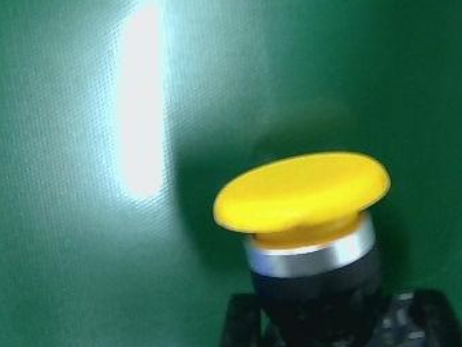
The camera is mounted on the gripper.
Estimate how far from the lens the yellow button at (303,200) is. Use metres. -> 0.142
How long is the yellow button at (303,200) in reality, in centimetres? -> 4.2
